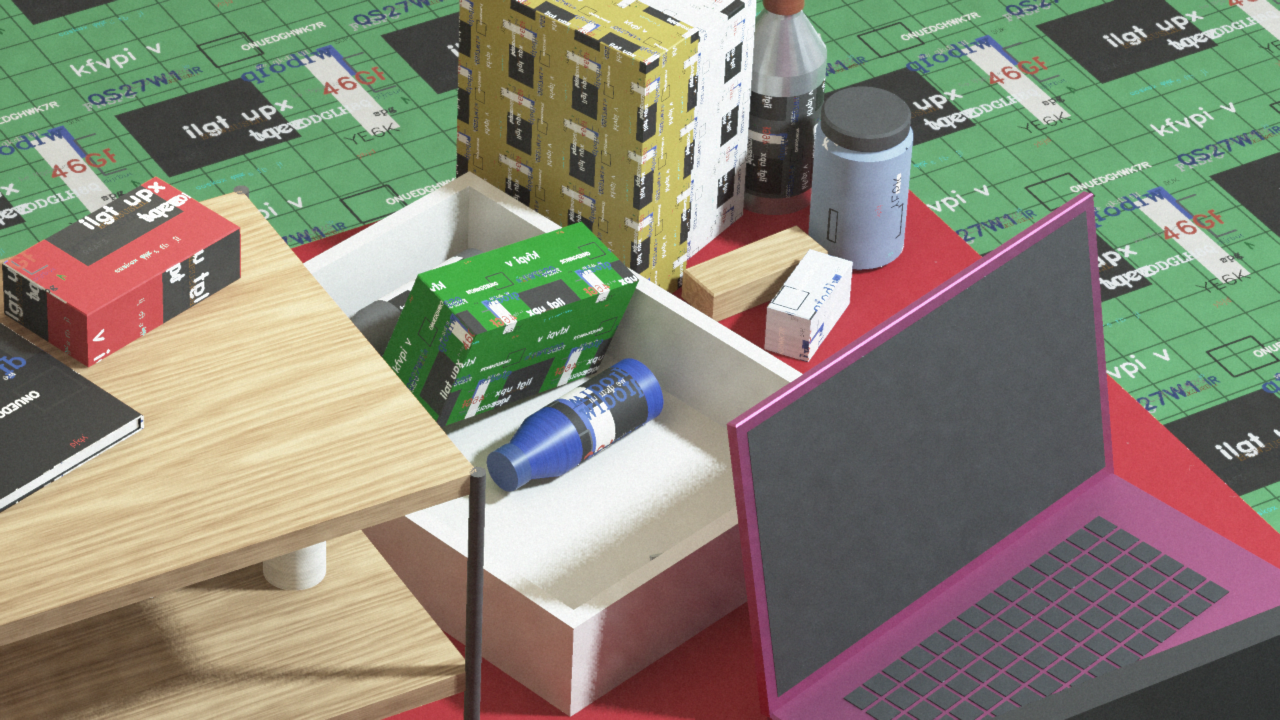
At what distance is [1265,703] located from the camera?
2.843 meters

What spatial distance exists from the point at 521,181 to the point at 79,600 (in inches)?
32.91

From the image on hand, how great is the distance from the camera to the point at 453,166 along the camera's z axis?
539.5 centimetres

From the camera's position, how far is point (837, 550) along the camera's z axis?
3291 mm

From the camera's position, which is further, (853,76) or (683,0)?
(853,76)

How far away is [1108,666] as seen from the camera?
3.335 meters

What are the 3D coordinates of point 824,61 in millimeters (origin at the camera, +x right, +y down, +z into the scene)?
(133, -214, 3682)

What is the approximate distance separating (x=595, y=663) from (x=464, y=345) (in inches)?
10.31

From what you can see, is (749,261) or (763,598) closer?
(763,598)

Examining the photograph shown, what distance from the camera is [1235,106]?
18.171 ft

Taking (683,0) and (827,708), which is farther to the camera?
(683,0)

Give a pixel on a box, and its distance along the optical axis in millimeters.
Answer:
[509, 323], 3438 millimeters

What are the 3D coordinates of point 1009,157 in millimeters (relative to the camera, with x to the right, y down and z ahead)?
(393, -215, 5447)

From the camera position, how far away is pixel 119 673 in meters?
3.060

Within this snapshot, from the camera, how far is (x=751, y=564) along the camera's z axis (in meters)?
3.231

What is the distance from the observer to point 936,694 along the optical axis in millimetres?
3307

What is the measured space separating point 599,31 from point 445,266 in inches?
8.03

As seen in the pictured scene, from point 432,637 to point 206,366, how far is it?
0.216 meters
